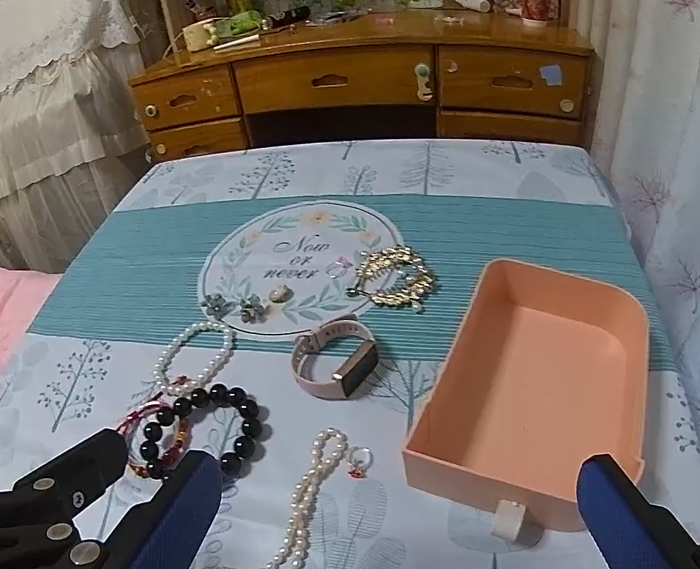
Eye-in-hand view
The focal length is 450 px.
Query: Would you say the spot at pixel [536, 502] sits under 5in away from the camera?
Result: no
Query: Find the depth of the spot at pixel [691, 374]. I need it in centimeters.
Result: 39.5cm
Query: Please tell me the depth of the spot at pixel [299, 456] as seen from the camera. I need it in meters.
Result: 0.285m
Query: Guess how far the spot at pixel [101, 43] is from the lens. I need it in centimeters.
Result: 108.1cm
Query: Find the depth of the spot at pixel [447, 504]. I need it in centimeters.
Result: 24.4cm
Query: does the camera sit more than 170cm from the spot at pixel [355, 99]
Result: no
